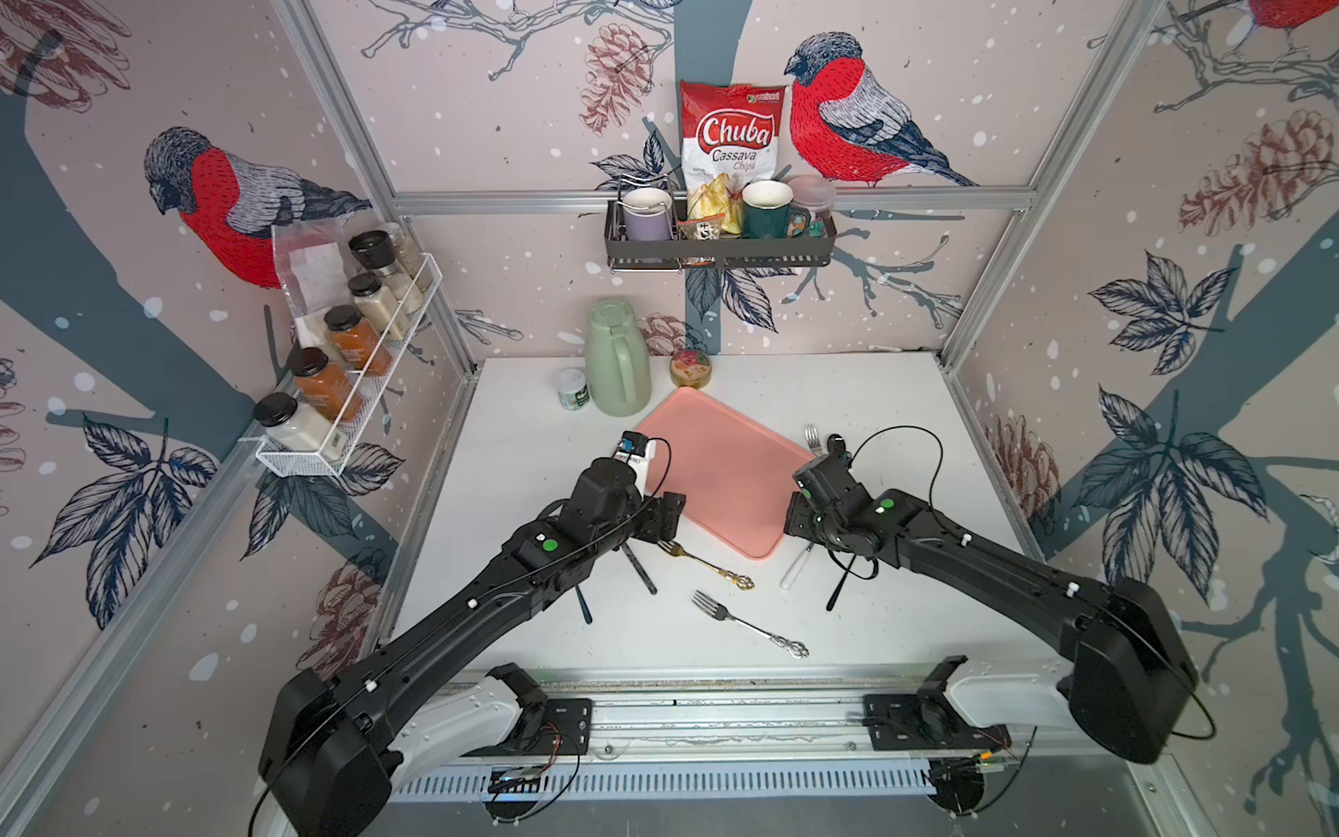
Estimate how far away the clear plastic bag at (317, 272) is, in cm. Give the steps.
Opposite edges: (310, 220), (324, 325)
Physical size: about 14.7 cm
Apparent size = sqrt((324 - 310)^2 + (325 - 220)^2) = 106 px
Focal length: about 510 px
Distance = focal length * physical size / apparent size = 510 * 14.7 / 106 = 70.7 cm
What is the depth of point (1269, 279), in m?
0.590
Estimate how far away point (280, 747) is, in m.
0.406
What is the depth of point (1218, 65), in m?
0.640
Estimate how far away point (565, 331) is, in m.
1.216
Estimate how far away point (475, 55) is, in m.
0.795
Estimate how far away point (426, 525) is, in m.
0.973
